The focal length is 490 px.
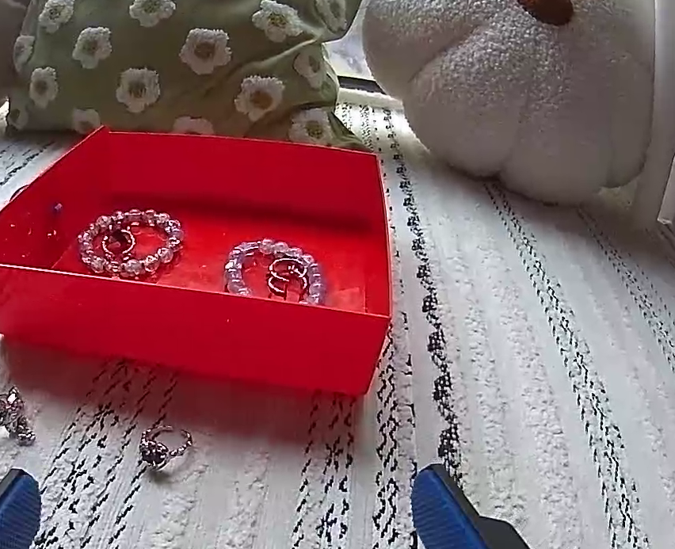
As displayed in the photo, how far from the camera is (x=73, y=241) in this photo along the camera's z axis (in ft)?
0.946

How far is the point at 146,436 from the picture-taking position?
18.3cm

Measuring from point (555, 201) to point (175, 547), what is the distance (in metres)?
0.439

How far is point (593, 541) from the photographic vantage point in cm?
17.5

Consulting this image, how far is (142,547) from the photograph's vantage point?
14.6 cm

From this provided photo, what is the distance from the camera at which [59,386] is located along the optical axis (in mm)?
197

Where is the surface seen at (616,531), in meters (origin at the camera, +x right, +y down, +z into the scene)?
(0.141, 0.111, 0.180)

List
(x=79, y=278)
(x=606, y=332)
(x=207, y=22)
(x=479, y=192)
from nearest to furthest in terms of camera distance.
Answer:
(x=79, y=278)
(x=606, y=332)
(x=207, y=22)
(x=479, y=192)

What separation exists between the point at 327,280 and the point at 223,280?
62mm

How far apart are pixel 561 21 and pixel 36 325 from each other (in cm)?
46.8

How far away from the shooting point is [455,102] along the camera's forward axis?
16.21 inches

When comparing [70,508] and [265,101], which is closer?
[70,508]

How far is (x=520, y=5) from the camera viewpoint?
0.374 meters

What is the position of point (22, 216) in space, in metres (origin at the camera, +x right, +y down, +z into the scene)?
(-0.170, -0.037, 0.227)

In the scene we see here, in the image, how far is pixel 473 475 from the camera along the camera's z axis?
19.7cm

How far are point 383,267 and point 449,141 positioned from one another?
248 millimetres

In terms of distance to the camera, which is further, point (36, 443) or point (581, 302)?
point (581, 302)
